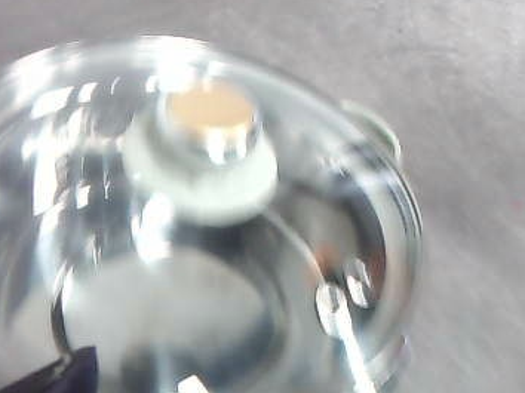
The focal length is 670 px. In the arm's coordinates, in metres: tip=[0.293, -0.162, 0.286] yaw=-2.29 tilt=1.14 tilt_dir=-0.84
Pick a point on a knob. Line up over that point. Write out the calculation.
Knob: pixel (209, 125)
Going straight down, the gripper lands: below the picture
Error right in the picture ≈ -0.034 m
Error up in the picture ≈ 0.163 m
Picture right, in the arm's axes = (cos(yaw), sin(yaw)) = (cos(-2.29), sin(-2.29)) = (-0.659, -0.752)
Picture up, in the arm's axes = (-sin(yaw), cos(yaw)) = (0.752, -0.659)
Move = error right × picture right + error up × picture up = -0.034 × (-0.659, -0.752) + 0.163 × (0.752, -0.659) = (0.145, -0.082) m
Goal = tip + move = (0.293, -0.162) + (0.145, -0.082) = (0.438, -0.244) m
Distance to move = √(0.145² + (-0.082)²) = 0.167 m
Lined up before the move (within 0.02 m)? 0.167 ≥ 0.02, so no
